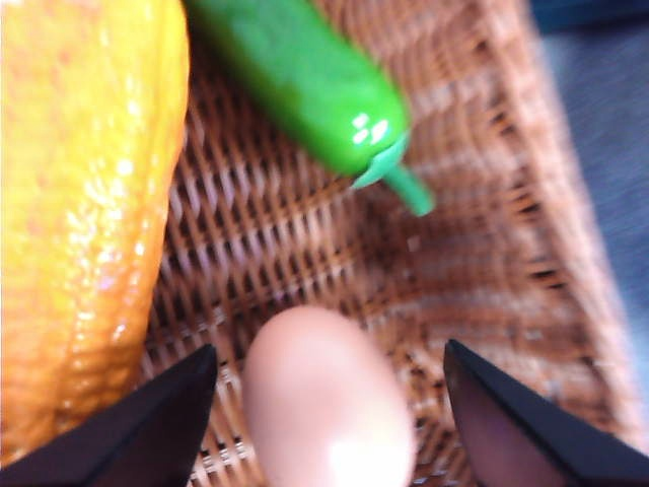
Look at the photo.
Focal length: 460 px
range to the basket at (477, 255) (centimeters): 13.6
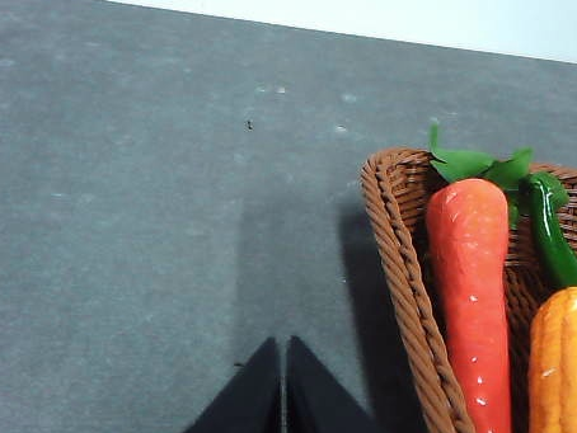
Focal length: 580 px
range to the spot at pixel (67, 266) (centimeters): 31.1
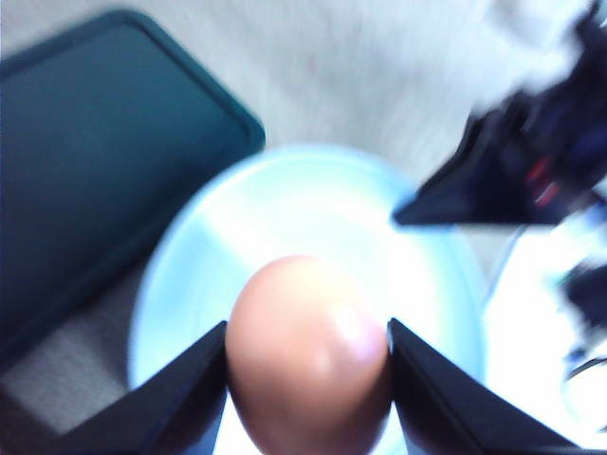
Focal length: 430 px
range to the spot at pixel (397, 179) (centimeters): 28.4
